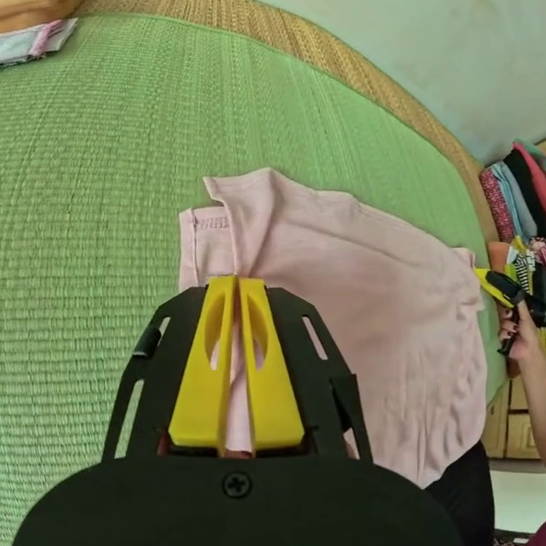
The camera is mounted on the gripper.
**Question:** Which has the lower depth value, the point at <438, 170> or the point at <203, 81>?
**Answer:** the point at <203, 81>

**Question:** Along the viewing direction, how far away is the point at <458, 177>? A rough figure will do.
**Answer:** 1027 mm

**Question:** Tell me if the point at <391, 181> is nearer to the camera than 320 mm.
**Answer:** no

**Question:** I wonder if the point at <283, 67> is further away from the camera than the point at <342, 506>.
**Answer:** yes

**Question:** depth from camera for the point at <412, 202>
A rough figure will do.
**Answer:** 607 mm

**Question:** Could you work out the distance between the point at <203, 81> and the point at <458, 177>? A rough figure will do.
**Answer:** 1210 mm

